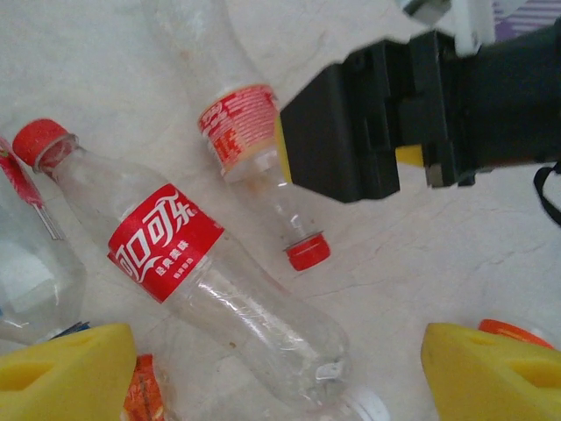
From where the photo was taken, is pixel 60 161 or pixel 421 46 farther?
pixel 60 161

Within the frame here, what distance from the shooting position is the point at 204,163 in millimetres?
272

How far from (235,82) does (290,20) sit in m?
0.148

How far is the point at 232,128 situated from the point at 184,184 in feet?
0.214

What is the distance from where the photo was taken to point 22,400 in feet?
0.187

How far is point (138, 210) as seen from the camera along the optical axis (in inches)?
7.39

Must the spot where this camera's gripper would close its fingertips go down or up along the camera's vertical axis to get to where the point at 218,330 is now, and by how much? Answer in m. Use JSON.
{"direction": "down", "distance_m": 0.034}

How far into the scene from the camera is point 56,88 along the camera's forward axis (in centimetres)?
25.1

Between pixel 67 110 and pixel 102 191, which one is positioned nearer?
pixel 102 191

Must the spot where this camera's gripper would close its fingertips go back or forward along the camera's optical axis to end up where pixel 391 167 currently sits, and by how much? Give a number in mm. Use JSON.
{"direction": "forward", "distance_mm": 56}

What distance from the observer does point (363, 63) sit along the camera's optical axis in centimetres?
13.9

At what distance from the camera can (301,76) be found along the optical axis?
323 mm

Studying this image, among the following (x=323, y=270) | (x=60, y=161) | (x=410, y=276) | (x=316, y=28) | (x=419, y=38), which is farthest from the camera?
(x=316, y=28)

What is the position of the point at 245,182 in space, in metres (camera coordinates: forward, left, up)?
(0.240, 0.021, 0.020)

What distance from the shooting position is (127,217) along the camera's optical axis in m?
0.186

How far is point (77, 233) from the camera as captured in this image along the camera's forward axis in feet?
0.761

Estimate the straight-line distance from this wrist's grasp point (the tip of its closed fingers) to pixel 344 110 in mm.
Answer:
97

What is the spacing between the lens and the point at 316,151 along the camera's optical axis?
15.7 centimetres

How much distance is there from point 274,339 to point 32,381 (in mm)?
148

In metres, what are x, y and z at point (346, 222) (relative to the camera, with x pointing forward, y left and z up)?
(0.299, -0.062, -0.009)

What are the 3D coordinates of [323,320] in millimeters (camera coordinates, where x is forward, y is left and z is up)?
(228, -32, -72)

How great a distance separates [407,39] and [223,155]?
0.282 metres

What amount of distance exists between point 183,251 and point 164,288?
25 mm

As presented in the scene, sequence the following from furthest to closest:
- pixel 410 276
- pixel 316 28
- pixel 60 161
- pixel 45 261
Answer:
pixel 316 28 > pixel 410 276 > pixel 60 161 > pixel 45 261

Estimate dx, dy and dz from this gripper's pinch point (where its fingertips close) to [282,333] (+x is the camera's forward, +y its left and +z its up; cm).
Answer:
(11.3, -0.3, -3.8)

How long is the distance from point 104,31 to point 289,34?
6.44 inches

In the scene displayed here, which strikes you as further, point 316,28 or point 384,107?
point 316,28
